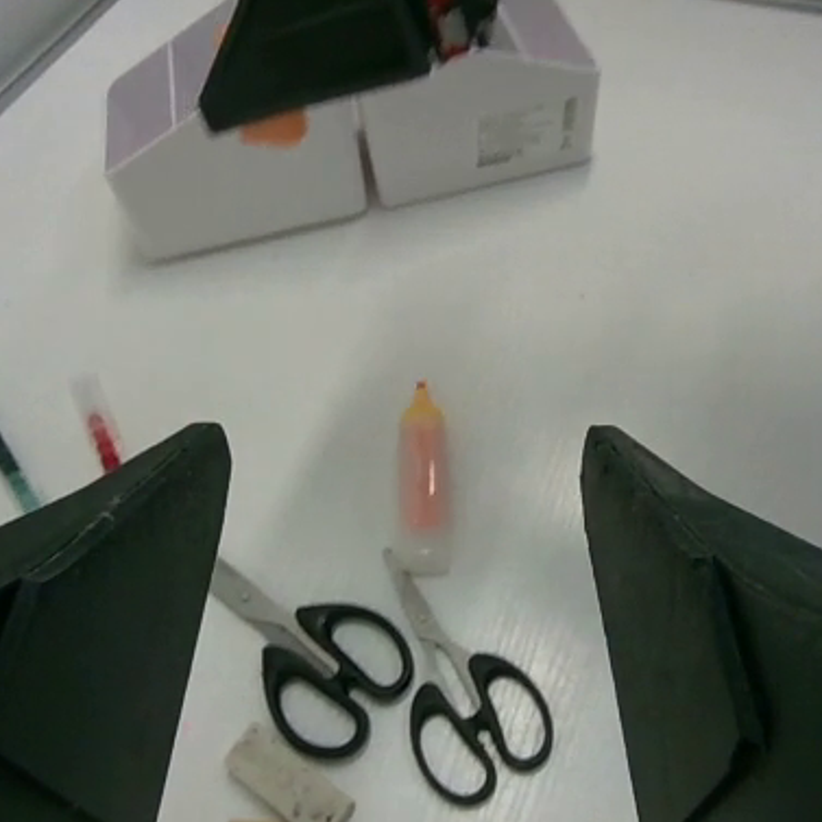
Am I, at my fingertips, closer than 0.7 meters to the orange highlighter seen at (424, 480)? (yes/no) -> yes
